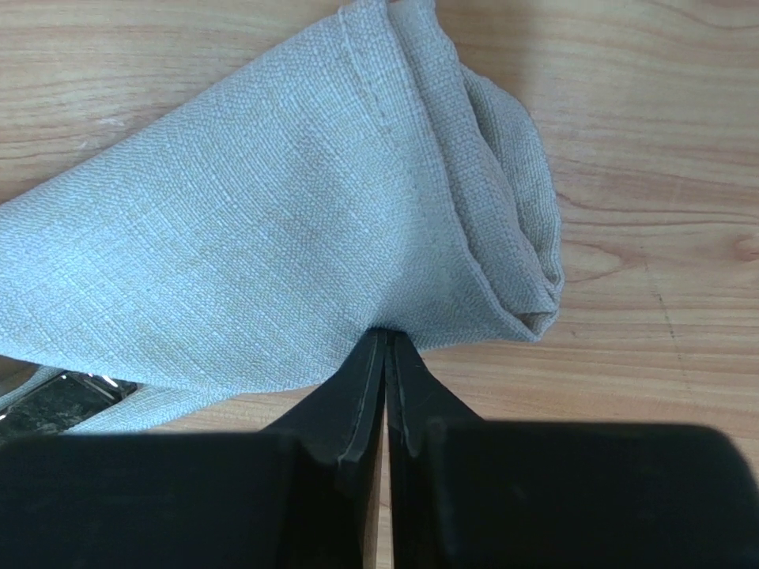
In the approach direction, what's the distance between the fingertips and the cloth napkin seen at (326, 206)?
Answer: 0.02 meters
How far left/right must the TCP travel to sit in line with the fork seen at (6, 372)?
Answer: 0.13 meters left
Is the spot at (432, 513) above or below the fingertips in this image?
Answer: below
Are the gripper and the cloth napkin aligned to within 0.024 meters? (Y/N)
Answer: N
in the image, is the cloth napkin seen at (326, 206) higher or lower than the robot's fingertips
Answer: higher
